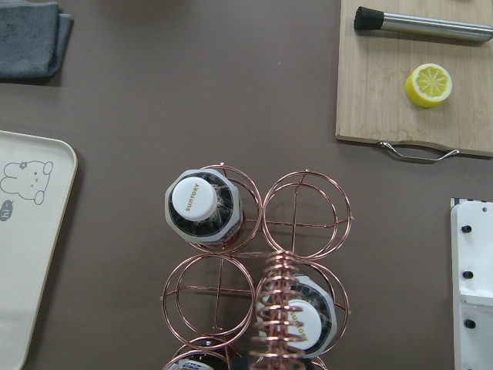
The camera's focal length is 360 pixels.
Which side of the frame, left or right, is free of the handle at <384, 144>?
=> Left
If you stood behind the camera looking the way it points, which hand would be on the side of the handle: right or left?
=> Right
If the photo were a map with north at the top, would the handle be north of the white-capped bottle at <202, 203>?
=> Yes
